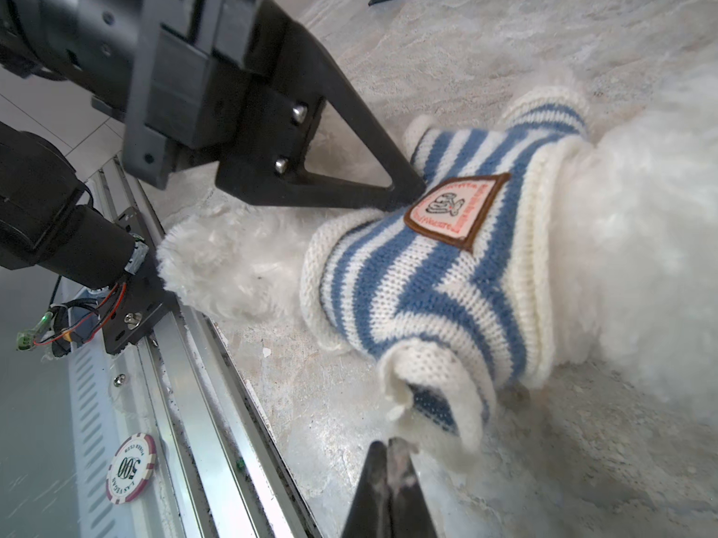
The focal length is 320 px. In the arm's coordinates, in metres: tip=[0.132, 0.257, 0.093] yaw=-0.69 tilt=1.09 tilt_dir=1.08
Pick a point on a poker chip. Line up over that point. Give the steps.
Poker chip: at (132, 464)
Spot straight below the gripper: (438, 476)
Offset right in the picture: about -0.211 m
Offset up in the picture: about 0.014 m
Picture right, in the arm's axes = (cos(yaw), sin(yaw)) = (cos(-0.69), sin(-0.69)) = (0.771, -0.637)
Picture up, in the arm's axes = (-sin(yaw), cos(yaw)) = (0.637, 0.771)
Move = offset right * picture right + offset up * picture up = -0.211 * (0.771, -0.637) + 0.014 * (0.637, 0.771) = (-0.154, 0.145) m
Goal = tip + move = (0.132, 0.257) + (-0.154, 0.145) = (-0.022, 0.402) m
Length of the move = sqrt((-0.154)^2 + 0.145^2) = 0.212 m
Lined up to begin with (within 0.02 m)? 0.212 >= 0.02, so no
